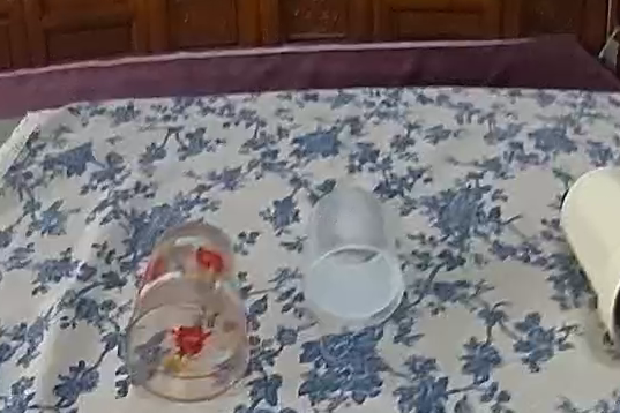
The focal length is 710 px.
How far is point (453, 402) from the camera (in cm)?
38.3
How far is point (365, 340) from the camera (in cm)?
42.5
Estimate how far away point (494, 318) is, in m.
0.441
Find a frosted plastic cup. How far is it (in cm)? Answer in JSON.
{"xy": [353, 270], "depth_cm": 41.8}
